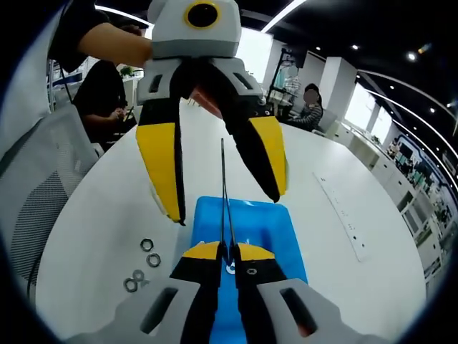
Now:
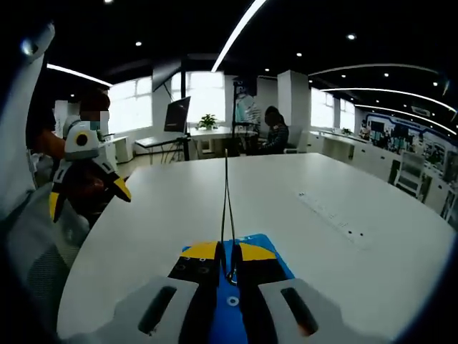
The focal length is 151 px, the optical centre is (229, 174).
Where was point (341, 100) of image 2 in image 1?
[381, 108]
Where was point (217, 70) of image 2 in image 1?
[267, 32]
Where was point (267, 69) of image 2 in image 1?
[318, 48]
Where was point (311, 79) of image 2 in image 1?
[359, 75]
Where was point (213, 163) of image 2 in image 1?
hidden
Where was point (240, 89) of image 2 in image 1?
[287, 57]
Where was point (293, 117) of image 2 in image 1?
[330, 102]
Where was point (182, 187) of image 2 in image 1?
[206, 132]
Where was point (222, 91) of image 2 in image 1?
[267, 53]
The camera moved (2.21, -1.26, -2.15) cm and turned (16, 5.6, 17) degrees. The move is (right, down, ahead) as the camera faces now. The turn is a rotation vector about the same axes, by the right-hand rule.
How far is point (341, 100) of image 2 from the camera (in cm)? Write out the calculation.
Same point in image 1: (381, 108)
Lens distortion: too large to triangulate
Depth by eye ~ 445.5 cm
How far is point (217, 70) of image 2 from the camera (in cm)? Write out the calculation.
Same point in image 1: (267, 32)
Lens distortion: too large to triangulate
Depth by eye ~ 378.0 cm
